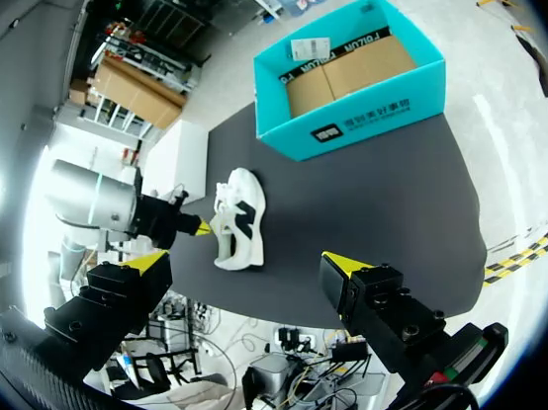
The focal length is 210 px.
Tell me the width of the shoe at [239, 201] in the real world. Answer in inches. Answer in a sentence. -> The real-world width of the shoe at [239, 201] is close to 4.9 inches.
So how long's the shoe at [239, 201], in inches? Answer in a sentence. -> The longest measurement of the shoe at [239, 201] is around 11.0 inches.
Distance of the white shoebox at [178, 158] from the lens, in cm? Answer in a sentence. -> The z-distance from the camera to the white shoebox at [178, 158] is 74.2 centimeters.
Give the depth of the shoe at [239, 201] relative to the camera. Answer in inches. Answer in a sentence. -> The shoe at [239, 201] lies at roughly 21.6 inches from the camera.
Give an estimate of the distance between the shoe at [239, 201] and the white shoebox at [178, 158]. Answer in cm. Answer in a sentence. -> The white shoebox at [178, 158] lies at a distance from the shoe at [239, 201] of about 33.2 centimeters.
